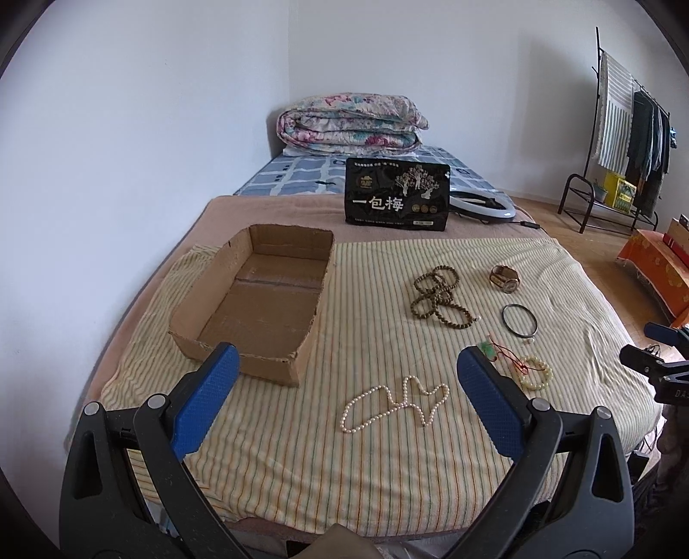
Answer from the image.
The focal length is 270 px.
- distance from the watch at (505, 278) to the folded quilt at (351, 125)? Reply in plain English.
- It comes to 41.4 inches.
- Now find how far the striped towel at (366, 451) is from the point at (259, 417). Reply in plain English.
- Somewhere around 4.7 inches.
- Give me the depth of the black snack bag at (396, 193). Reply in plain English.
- Somewhere near 22.1 inches.
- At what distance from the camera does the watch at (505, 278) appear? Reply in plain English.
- About 17.2 inches.
